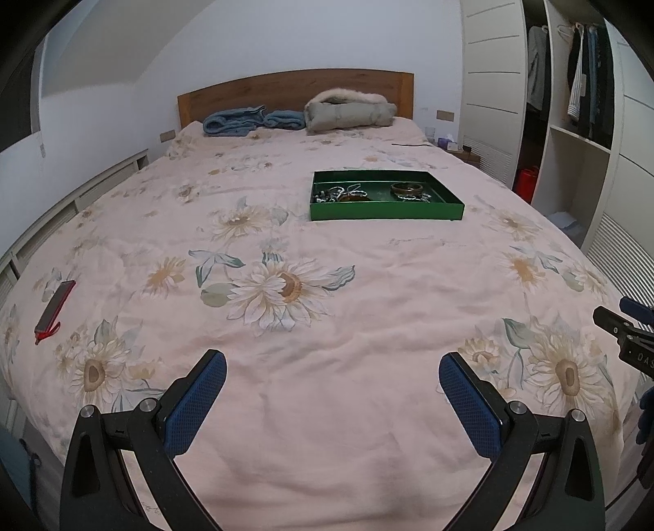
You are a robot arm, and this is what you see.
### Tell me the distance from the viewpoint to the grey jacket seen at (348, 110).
47.6 in.

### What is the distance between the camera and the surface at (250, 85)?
54.6 in.

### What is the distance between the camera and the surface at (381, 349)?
9.3 in.

